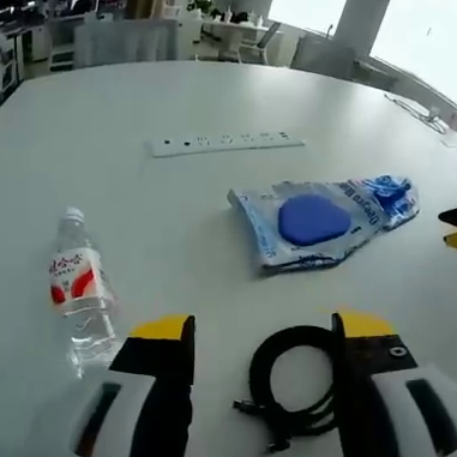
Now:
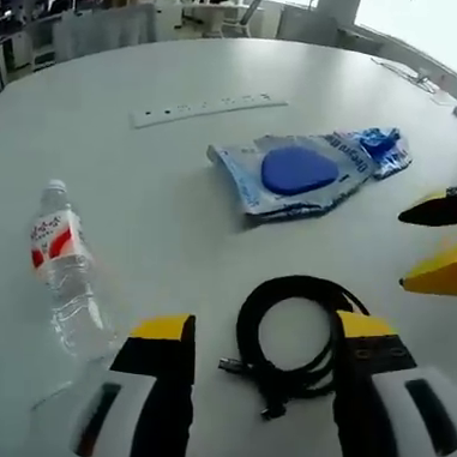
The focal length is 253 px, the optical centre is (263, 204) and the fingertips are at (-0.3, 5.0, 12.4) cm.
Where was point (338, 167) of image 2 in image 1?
[351, 217]
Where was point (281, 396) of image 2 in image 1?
[285, 432]
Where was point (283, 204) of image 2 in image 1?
[298, 256]
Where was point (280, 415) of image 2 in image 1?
[284, 449]
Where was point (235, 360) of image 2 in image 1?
[248, 401]
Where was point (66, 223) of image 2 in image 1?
[88, 262]
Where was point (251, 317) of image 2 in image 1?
[264, 362]
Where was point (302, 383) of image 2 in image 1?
[306, 422]
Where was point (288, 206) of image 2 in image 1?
[303, 258]
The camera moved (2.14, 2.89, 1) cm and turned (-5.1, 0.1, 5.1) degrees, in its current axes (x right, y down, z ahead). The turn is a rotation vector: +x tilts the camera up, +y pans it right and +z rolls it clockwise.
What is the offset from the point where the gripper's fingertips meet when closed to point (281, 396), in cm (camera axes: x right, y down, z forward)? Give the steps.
In image 1: (285, 432)
Lens distortion: too large to triangulate
Estimated depth ≈ 14.4 cm
Right of the camera ≈ 1.3 cm
Down from the camera ≈ 13.9 cm
From the fingertips = (right, down, depth) - fingertips = (1.3, 13.9, 14.4) - (-0.3, 5.0, 12.4) = (1.6, 8.9, 2.0) cm
Is that point where the fingertips would close? no
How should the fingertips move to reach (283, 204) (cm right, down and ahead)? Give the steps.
In image 1: (298, 256)
Lens distortion: small
Without the rotation = (298, 256) rotated by (5.1, -0.1, -5.1) degrees = (301, 230)
Disparity in y = 230 - 204 = 26 px
Pixels from centre = 230 - 204 = 26 px
Depth = (focal length × move down - pixels from centre × move ahead) / disparity = (253 × 2.89 - 26 × 1) / 26 = (731.17 - 26) / 26 = 705.17 / 26 = 27.1 cm
Right of the camera = (x - centre x) × depth / focal length = (283 - 263) × 27.1 / 253 = 2.1 cm
Down from the camera = (y - centre y) × depth / focal length = (204 - 204) × 27.1 / 253 = 0.0 cm
From the fingertips = (right, down, depth) - fingertips = (2.1, 0.0, 27.1) - (-0.3, 5.0, 12.4) = (2.4, -5.0, 14.7) cm
Is that point where the fingertips would close? no
